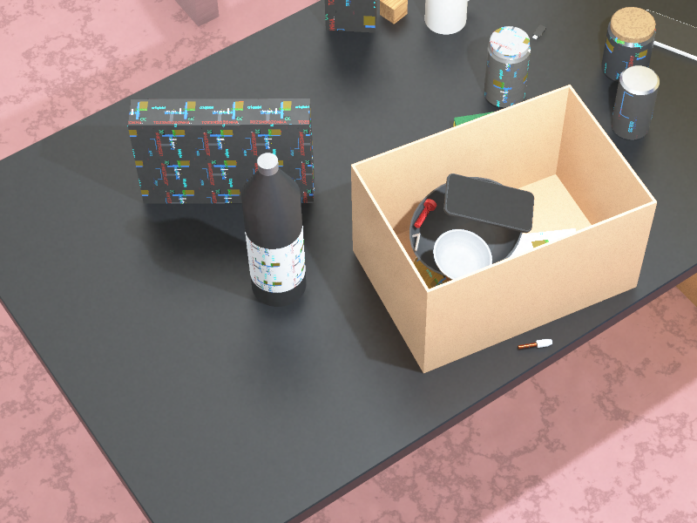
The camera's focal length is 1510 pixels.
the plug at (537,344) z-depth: 235 centimetres
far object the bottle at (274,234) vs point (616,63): point (616,63)
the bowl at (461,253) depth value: 229 centimetres
